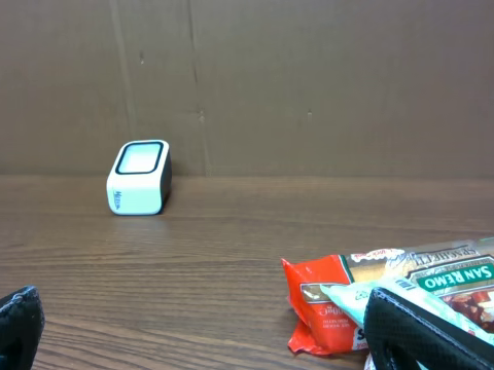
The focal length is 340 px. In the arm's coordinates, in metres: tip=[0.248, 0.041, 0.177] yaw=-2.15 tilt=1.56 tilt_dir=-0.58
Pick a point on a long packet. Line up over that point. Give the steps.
Long packet: pixel (475, 272)
Going straight down, the gripper lands: below the image
Error right in the image ≈ 0.227 m
Error up in the image ≈ 0.158 m
Image right, in the arm's axes = (cos(yaw), sin(yaw)) = (cos(-2.15), sin(-2.15)) = (-0.547, -0.837)
Image up, in the arm's axes = (-sin(yaw), cos(yaw)) = (0.837, -0.547)
Move = error right × image right + error up × image up = 0.227 × (-0.547, -0.837) + 0.158 × (0.837, -0.547) = (0.008, -0.276) m
Goal = tip + move = (0.248, 0.041) + (0.008, -0.276) = (0.256, -0.235) m
Distance to move = √(0.008² + (-0.276)²) = 0.276 m
Lined up before the move (within 0.02 m)? 0.276 ≥ 0.02, so no
